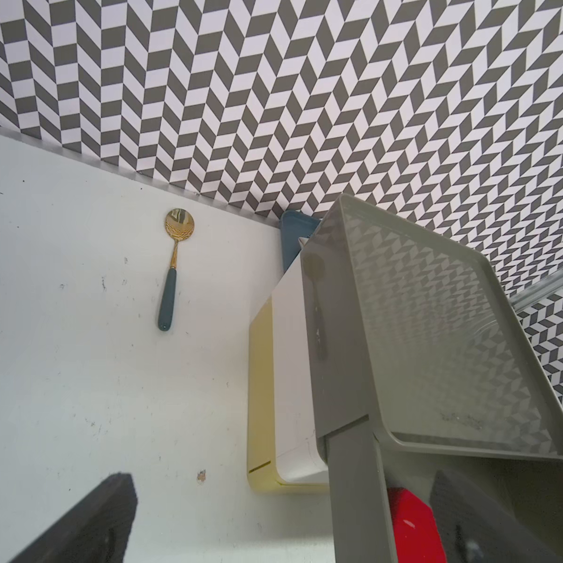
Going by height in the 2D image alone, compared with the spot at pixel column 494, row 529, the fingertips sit higher.
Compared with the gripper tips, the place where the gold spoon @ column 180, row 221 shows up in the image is higher.
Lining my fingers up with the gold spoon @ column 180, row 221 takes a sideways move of 13.1 cm to the left.
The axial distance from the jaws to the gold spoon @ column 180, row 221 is 40.8 cm.
